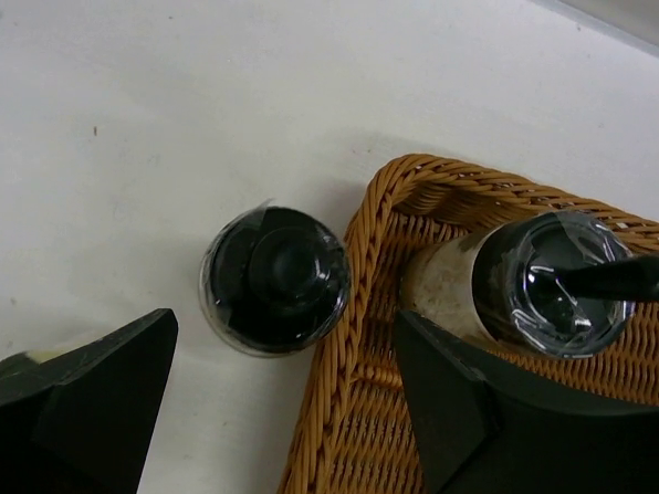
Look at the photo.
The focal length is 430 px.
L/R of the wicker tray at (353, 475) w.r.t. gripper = right
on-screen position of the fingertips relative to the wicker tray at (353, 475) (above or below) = above
